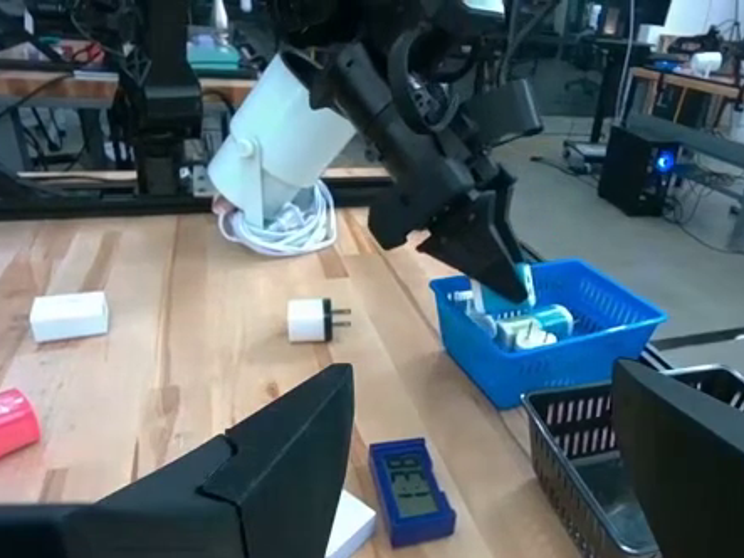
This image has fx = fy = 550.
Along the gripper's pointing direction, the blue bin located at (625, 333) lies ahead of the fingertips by 0.265 metres.
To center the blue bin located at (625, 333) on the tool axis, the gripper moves 0.120 metres to the right and 0.104 metres down.
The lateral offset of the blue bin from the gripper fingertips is 0.120 metres to the right.
